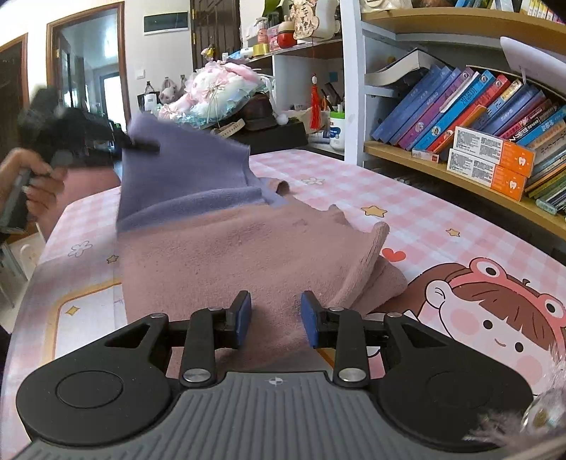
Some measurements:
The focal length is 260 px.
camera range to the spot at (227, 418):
4 cm.
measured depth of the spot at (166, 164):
30 cm.
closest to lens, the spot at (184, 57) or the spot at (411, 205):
The spot at (411, 205).
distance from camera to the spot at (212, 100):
61 cm.
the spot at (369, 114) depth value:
51 cm.
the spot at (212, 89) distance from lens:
61 cm.
